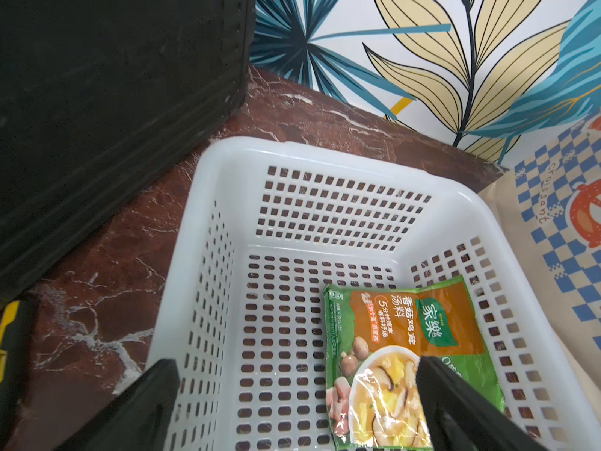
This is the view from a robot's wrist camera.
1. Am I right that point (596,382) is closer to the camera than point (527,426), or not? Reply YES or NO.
NO
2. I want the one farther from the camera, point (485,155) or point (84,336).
point (485,155)
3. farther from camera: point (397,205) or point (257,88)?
point (257,88)
